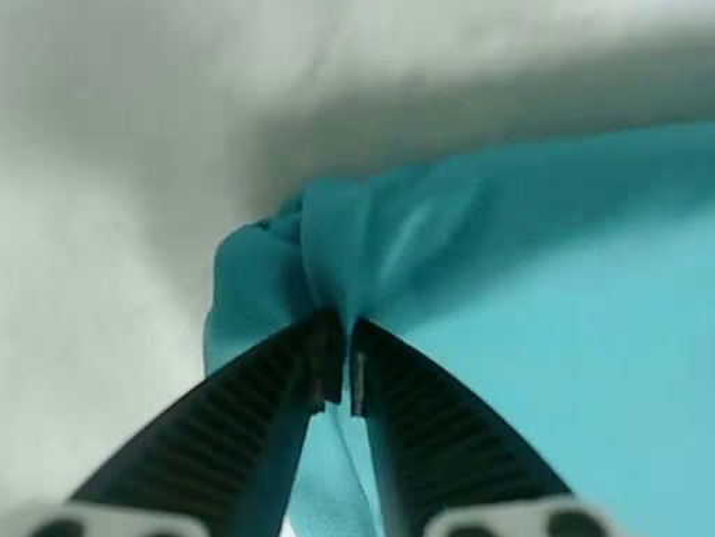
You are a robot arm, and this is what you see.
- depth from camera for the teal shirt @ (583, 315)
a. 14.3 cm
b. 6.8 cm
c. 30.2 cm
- a. 14.3 cm
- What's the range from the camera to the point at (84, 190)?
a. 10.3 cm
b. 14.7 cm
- b. 14.7 cm
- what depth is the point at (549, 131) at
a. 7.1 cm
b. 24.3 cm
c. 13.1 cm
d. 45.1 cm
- c. 13.1 cm
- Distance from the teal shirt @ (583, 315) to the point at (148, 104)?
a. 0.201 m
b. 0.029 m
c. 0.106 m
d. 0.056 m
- c. 0.106 m
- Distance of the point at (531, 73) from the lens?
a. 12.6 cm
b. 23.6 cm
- a. 12.6 cm
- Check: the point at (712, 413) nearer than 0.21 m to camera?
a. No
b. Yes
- b. Yes
